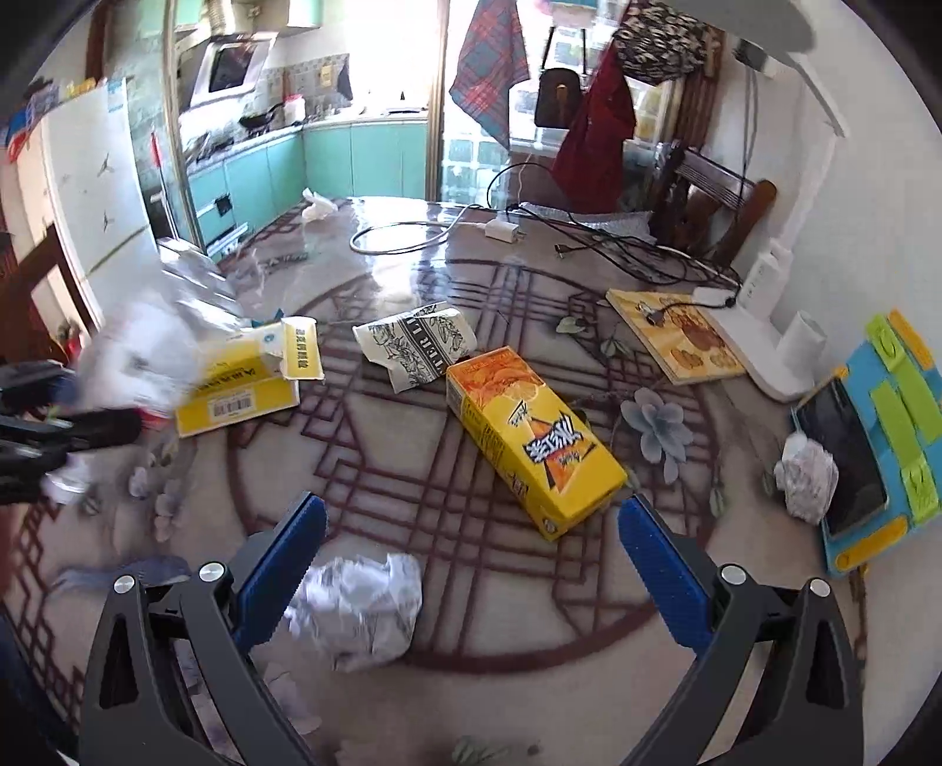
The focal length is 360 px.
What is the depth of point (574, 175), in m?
0.826
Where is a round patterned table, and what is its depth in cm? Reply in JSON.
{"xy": [491, 599], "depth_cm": 18.6}
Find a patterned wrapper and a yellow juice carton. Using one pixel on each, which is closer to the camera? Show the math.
Patterned wrapper: pixel (418, 344), depth ≈ 28.1 cm
Yellow juice carton: pixel (530, 436), depth ≈ 21.8 cm
Compare the depths: 21.8 < 28.1
Answer: yellow juice carton
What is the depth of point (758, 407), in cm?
30.6
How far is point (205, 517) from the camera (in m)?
0.195
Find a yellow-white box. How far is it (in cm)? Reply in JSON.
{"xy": [248, 383], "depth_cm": 24.8}
